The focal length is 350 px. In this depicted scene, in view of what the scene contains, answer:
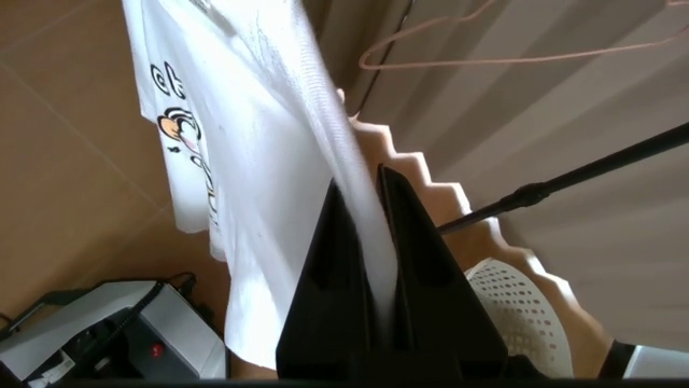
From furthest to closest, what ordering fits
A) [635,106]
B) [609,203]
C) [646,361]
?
[646,361] → [609,203] → [635,106]

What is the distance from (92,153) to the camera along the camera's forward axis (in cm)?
115.1

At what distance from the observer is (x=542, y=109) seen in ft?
2.89

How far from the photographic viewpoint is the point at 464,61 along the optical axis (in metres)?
0.93

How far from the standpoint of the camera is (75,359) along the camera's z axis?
2.851 feet

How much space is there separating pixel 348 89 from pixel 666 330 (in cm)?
144.9

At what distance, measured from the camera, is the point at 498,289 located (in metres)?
1.24

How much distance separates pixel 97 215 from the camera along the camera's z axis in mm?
1107

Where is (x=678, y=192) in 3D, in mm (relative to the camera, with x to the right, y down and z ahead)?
(782, -11, 798)

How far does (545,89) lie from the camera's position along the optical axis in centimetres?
83.4

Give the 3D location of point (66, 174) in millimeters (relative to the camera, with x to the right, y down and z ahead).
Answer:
(-908, -74, 1107)

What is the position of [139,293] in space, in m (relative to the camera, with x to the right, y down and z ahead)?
(-0.534, 0.252, 0.890)

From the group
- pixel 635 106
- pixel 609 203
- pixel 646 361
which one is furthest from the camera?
pixel 646 361

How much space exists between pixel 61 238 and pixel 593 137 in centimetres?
154.6

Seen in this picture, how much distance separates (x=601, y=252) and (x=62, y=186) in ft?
5.81

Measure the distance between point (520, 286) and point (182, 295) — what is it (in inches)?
41.48

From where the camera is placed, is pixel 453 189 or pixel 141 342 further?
pixel 453 189

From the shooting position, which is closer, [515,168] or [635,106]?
[635,106]

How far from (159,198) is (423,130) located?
0.97m

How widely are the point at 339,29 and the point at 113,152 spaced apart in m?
0.88

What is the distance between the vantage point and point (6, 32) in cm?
120.8

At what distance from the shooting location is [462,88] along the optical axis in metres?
1.01

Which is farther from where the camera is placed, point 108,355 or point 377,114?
point 377,114
